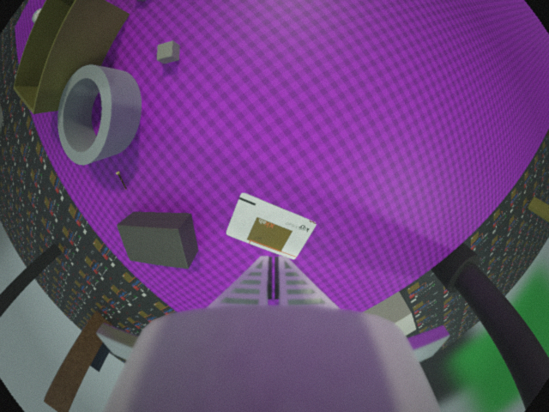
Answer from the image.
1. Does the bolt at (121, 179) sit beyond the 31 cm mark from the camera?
no
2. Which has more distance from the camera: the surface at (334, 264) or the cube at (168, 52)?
the surface at (334, 264)
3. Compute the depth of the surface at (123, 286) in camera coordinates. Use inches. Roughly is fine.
48 in
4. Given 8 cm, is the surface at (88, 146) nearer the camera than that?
no
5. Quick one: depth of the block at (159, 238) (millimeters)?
180 mm
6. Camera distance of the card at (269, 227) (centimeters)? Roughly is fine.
21 cm
